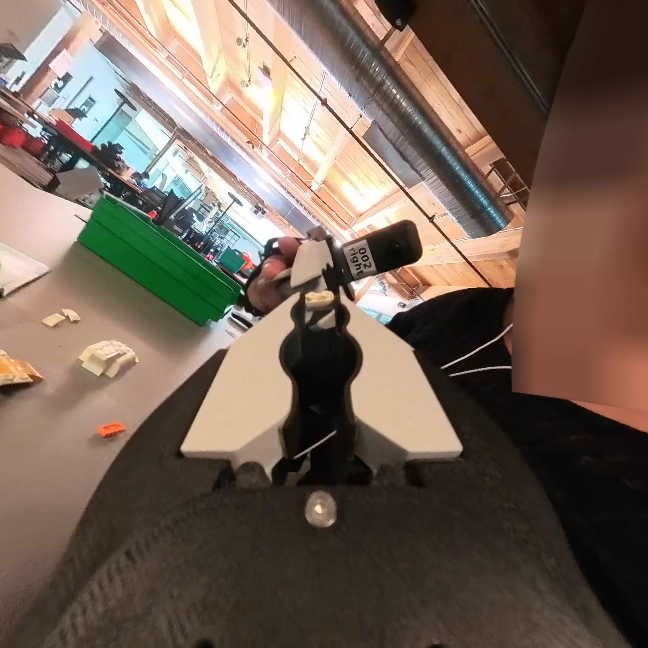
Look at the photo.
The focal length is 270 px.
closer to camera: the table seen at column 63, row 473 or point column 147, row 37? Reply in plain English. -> That's the table seen at column 63, row 473.
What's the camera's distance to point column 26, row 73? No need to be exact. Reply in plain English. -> 15 feet or so.
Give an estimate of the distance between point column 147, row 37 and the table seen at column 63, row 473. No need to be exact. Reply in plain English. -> 25 feet
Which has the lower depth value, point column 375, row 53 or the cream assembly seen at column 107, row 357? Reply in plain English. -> The cream assembly seen at column 107, row 357 is the nearer one.
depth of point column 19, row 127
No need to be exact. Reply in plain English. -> Depth: 14 feet.
